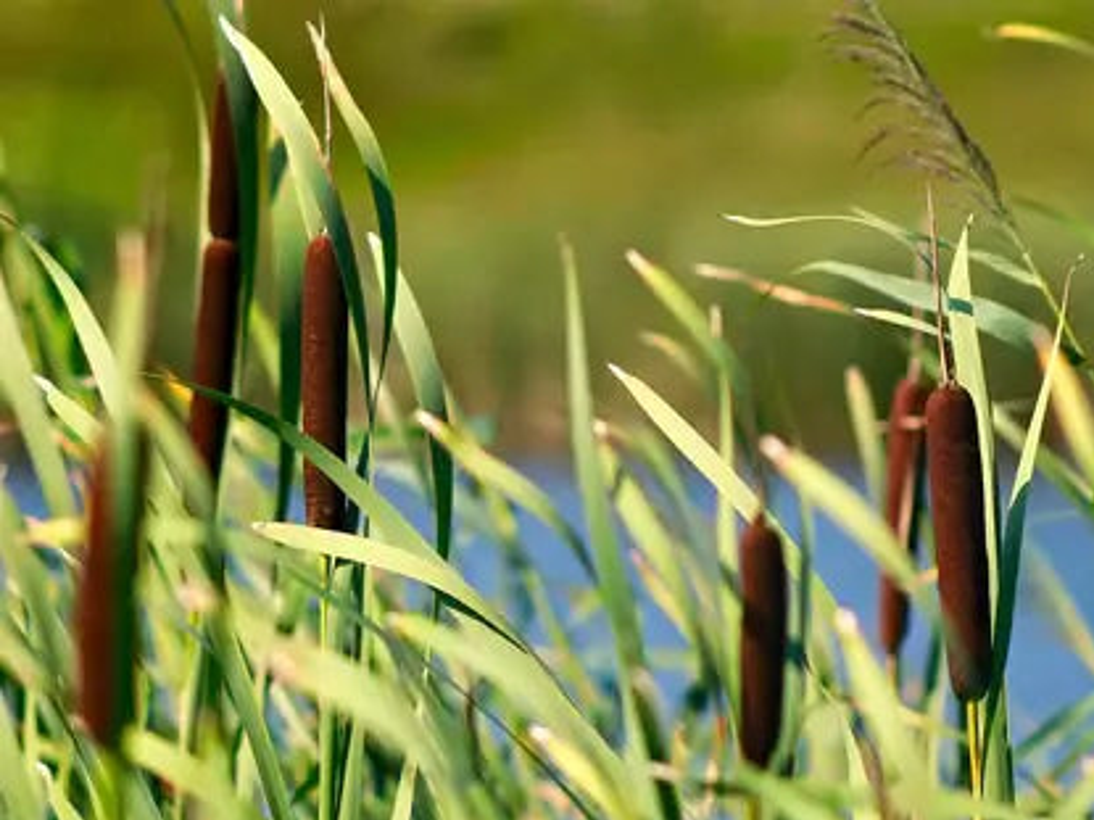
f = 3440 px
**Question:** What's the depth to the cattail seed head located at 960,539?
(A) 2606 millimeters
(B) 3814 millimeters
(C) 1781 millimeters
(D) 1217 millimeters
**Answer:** C

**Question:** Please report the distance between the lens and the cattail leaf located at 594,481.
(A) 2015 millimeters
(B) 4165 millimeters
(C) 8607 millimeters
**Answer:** A

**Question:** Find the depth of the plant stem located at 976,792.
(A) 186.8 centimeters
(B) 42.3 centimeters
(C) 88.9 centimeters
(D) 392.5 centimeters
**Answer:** A

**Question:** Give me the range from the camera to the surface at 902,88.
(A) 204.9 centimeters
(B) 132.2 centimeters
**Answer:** A

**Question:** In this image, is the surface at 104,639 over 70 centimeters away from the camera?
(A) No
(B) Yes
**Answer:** B

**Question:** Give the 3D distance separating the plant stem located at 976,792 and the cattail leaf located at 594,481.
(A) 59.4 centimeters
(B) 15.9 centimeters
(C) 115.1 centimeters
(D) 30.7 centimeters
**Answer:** D

